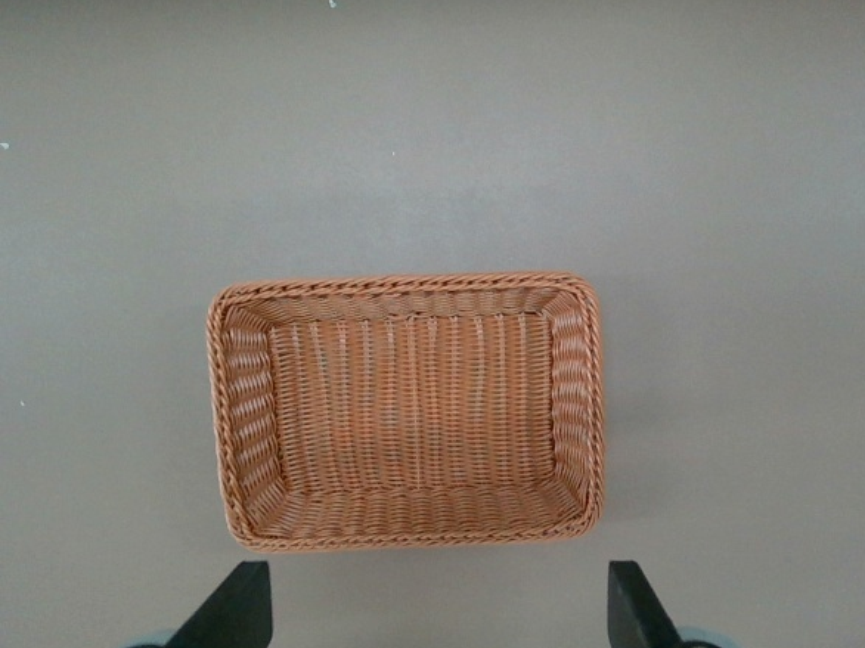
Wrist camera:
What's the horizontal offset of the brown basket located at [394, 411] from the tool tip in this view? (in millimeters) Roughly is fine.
Left by 71 mm
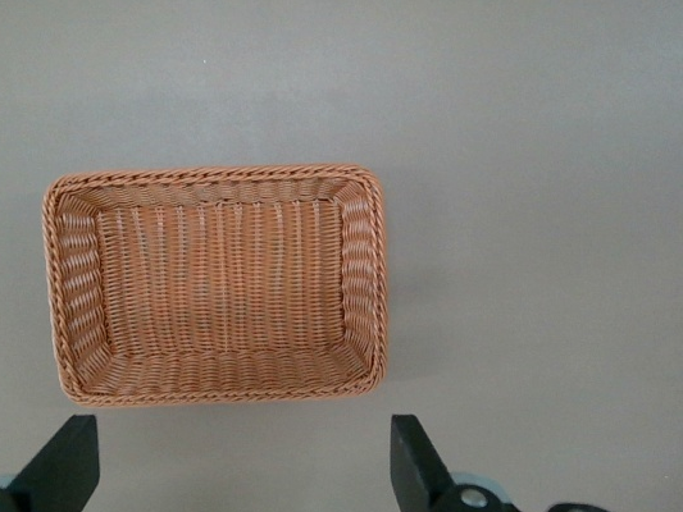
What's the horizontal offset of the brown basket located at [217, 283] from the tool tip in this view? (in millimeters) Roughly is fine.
Left by 58 mm
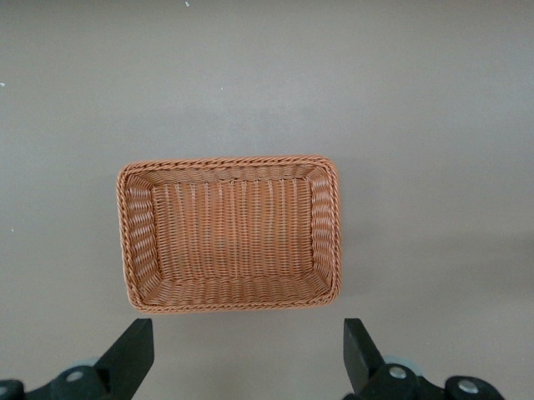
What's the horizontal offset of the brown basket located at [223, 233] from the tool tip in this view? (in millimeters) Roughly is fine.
Left by 71 mm
